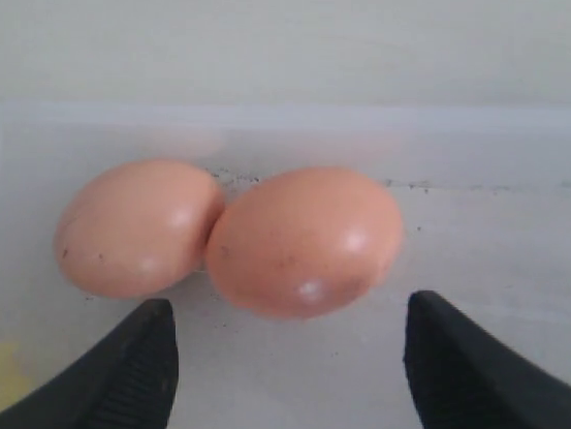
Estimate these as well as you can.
Is the surface at (451, 0) farther from the camera than the surface at (328, 230), or is it the other way around? Use a full sentence. Comparing the surface at (451, 0) with the surface at (328, 230), the object at greater depth is the surface at (451, 0).
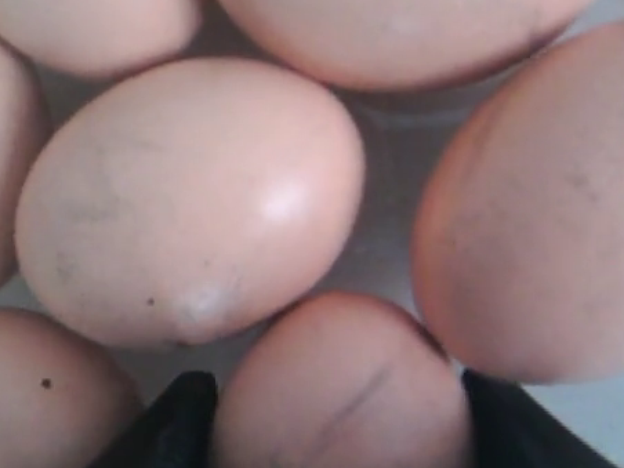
Is the surface at (522, 69) farther from the camera than the surface at (21, 76), or is it the other way around? Use a full sentence. Comparing the surface at (522, 69) with the surface at (21, 76), the object at greater depth is the surface at (21, 76).
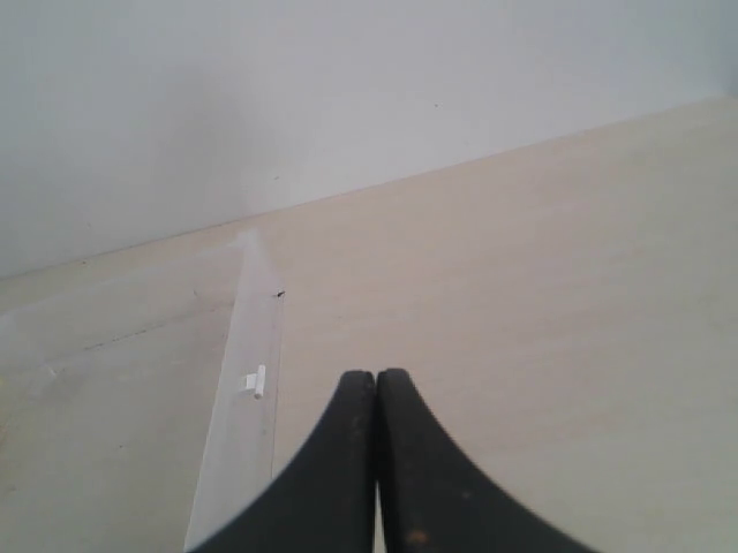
Is the surface at (655, 294) farther from the camera than the surface at (45, 207), or is it the other way around? Use a full sentence. Comparing the surface at (655, 294) with the surface at (45, 207), the object at greater depth is the surface at (45, 207).
